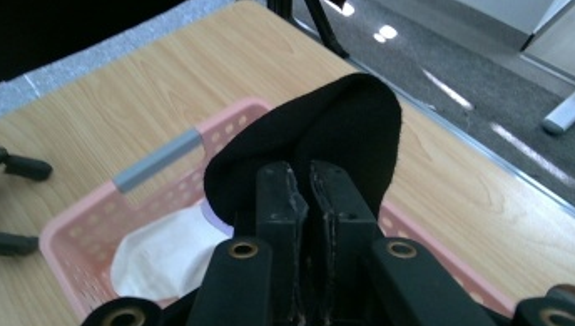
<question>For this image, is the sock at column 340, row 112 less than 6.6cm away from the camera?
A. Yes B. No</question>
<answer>B</answer>
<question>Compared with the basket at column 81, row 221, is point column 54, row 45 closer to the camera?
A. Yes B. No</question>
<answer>B</answer>
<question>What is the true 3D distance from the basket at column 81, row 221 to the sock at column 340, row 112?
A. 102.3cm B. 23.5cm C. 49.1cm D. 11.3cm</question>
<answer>B</answer>
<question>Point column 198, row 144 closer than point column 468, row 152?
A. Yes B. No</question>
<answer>A</answer>
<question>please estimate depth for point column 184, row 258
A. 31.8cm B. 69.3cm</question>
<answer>A</answer>
